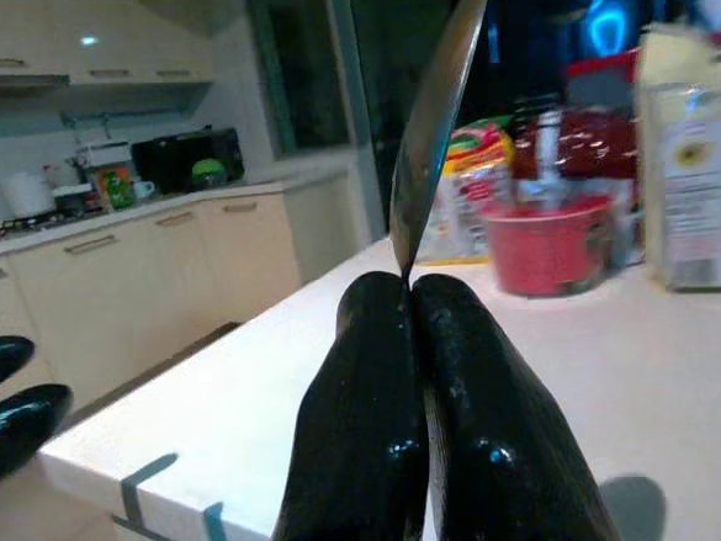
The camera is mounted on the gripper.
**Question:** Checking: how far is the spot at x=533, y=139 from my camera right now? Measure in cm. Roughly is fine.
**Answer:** 55

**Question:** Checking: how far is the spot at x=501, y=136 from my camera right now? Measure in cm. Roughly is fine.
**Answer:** 59

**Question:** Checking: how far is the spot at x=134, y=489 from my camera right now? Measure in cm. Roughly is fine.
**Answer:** 31

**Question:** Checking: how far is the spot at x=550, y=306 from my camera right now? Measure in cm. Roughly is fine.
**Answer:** 46

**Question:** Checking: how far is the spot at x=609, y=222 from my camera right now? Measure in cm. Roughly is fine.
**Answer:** 46

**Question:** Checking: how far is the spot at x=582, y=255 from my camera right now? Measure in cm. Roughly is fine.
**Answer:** 45

